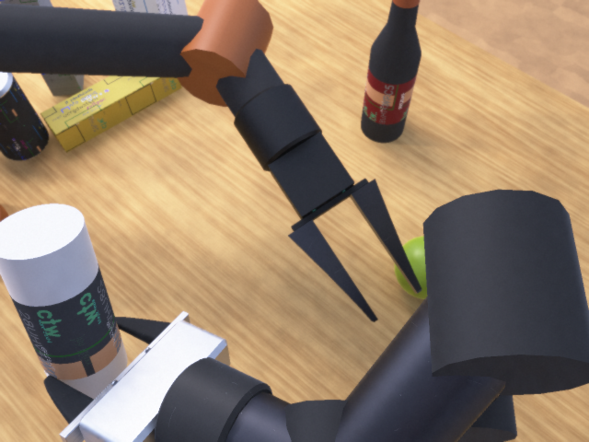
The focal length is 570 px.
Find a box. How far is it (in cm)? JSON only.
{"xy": [104, 107], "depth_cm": 76.8}
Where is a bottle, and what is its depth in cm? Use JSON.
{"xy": [62, 296], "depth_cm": 37.6}
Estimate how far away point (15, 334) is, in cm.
65.8
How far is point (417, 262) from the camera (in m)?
0.626
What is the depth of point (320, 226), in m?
0.722
